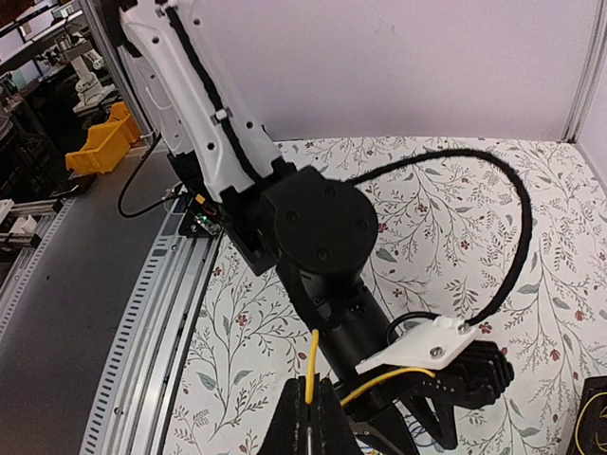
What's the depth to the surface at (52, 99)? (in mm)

About 2679 mm.

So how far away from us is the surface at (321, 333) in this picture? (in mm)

Depth: 221 mm.

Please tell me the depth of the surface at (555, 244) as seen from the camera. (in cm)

Approximately 39.1 cm.

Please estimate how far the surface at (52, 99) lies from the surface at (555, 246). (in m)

I get 4.207 m.

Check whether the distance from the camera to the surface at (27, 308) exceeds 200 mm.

yes

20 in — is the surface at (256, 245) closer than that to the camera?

yes

